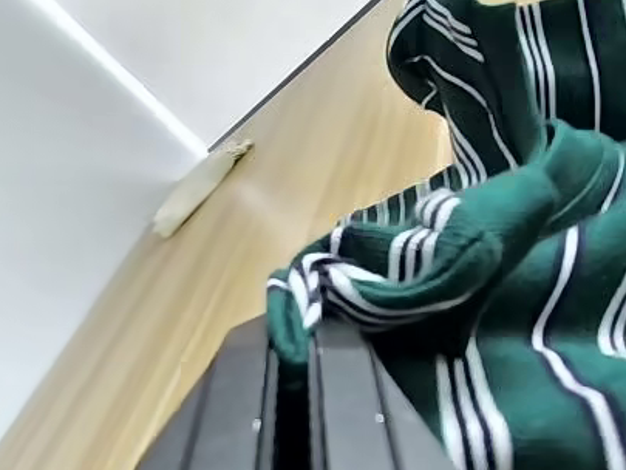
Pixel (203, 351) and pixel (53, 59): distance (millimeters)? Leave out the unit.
771
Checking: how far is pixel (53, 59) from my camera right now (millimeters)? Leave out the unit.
882
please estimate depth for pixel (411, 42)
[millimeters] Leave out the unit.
163
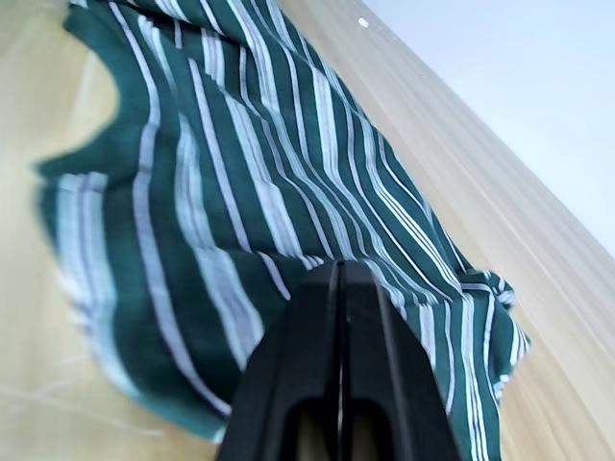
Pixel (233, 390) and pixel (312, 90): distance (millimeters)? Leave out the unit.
235
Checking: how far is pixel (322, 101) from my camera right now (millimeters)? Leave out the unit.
249
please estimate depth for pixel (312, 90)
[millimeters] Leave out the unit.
248
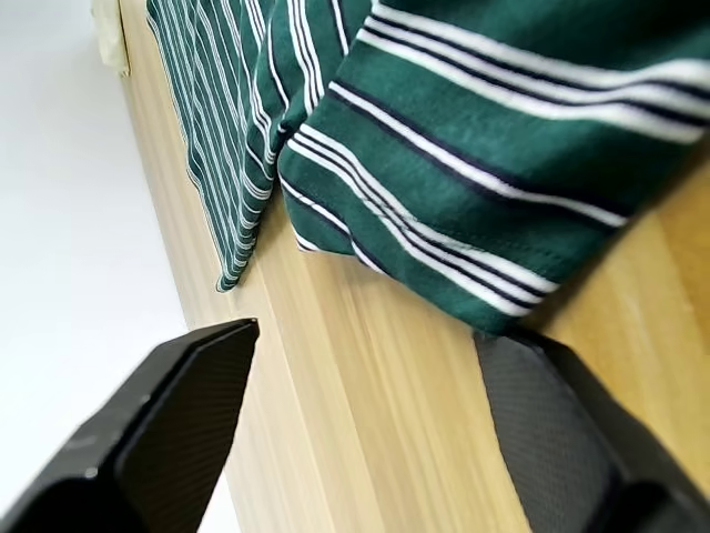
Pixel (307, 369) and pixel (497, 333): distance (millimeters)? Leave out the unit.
139
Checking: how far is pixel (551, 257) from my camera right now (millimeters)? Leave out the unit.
66
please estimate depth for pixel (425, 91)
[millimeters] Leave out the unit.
72
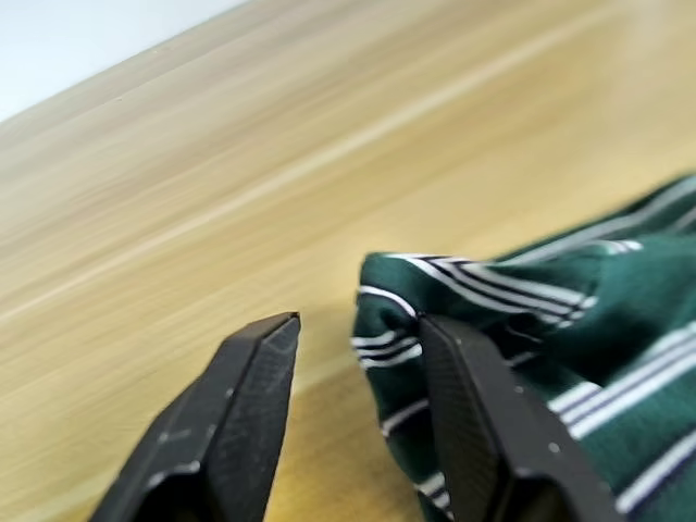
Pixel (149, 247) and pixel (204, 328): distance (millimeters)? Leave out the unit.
67
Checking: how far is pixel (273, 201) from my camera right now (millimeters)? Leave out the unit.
168
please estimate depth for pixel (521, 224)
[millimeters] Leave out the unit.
127
